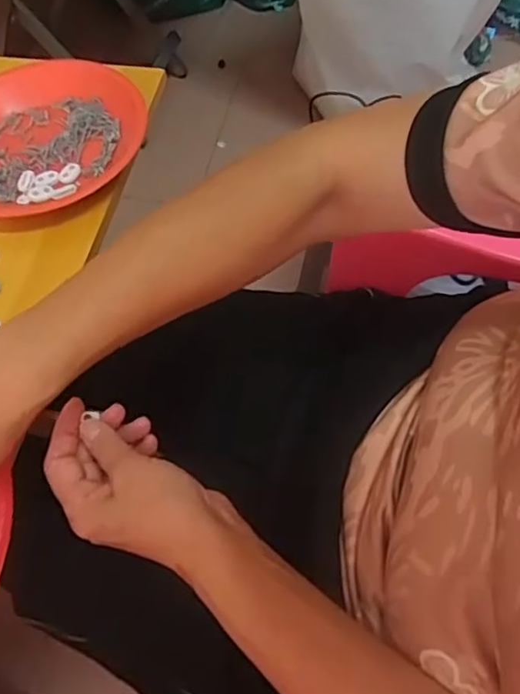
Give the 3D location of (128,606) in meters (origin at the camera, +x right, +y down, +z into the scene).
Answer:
(-0.112, 0.216, 0.554)

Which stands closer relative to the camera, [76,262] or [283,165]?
[283,165]

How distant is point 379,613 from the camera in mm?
377

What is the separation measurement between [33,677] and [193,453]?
1.659 ft

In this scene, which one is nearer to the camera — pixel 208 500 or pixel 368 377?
pixel 208 500

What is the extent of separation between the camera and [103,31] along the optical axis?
3.793 feet

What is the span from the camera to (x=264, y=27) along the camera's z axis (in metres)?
1.29

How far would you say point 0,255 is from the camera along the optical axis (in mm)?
515

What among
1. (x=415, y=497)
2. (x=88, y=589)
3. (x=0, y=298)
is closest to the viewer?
(x=415, y=497)

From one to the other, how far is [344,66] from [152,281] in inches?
30.30

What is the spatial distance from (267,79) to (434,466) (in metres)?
1.10

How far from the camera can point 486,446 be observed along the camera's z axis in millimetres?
330

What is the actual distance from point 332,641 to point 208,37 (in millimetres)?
1280

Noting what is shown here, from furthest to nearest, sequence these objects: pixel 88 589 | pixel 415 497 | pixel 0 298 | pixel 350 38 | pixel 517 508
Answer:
pixel 350 38
pixel 88 589
pixel 0 298
pixel 415 497
pixel 517 508

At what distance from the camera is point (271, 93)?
1.21 metres

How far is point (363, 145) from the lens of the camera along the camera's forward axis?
323 millimetres

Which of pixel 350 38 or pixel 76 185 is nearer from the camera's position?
pixel 76 185

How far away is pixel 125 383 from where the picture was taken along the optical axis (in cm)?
50.5

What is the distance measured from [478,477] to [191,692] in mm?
329

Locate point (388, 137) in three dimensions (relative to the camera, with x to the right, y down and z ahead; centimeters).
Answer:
(7.0, -11.5, 31.9)

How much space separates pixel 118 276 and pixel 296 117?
99.4 cm

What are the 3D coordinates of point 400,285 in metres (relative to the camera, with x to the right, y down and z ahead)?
(0.136, -0.063, 0.585)

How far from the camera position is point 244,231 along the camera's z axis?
1.089 ft
